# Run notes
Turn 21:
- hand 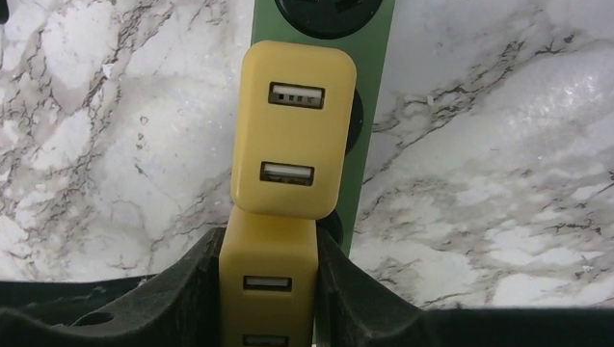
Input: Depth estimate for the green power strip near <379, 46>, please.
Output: 5.3 inches
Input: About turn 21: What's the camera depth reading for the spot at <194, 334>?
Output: 3.6 inches
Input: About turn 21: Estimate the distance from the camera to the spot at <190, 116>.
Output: 9.7 inches
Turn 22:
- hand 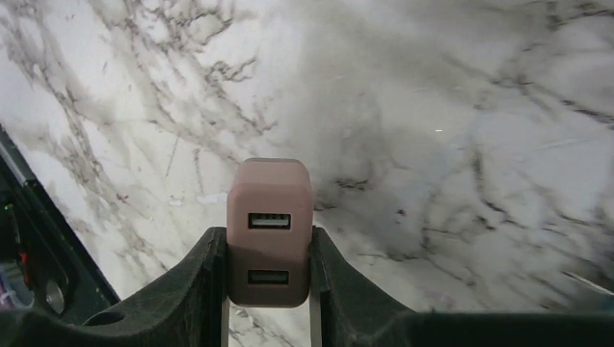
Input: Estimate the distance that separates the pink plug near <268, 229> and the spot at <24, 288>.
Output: 16.1 inches
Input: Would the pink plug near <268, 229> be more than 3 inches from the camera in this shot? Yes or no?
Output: Yes
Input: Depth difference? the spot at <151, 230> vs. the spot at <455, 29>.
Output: 4.7 inches
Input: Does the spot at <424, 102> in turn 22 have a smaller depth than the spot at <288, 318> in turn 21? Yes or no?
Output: No
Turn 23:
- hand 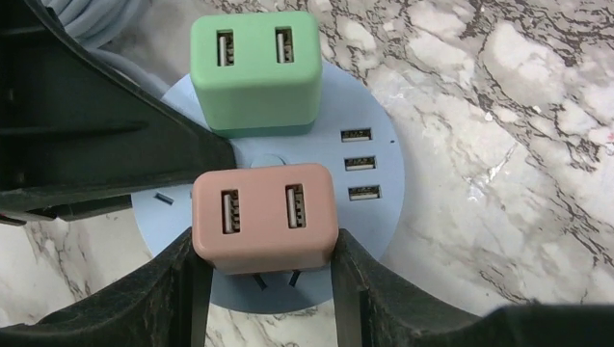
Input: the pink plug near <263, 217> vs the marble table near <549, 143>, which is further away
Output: The marble table
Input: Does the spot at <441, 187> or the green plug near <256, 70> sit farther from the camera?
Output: The spot at <441, 187>
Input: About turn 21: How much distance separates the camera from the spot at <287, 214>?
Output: 4.7 inches
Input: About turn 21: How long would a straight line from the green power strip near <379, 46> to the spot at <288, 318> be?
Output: 3.4 inches
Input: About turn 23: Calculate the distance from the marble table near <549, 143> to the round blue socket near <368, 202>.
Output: 2.9 inches
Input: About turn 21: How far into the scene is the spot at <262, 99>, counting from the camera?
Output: 4.5 inches
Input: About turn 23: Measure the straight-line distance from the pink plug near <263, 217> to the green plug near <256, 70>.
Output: 1.7 inches
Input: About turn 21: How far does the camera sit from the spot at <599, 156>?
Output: 7.7 inches
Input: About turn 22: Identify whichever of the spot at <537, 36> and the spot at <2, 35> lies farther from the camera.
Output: The spot at <2, 35>
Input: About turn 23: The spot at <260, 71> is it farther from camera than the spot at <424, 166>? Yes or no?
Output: No
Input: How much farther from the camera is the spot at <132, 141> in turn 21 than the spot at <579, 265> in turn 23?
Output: 4.2 inches
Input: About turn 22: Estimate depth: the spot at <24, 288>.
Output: 16.0 inches
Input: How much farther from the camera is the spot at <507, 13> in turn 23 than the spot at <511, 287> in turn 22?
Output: 1.2 inches
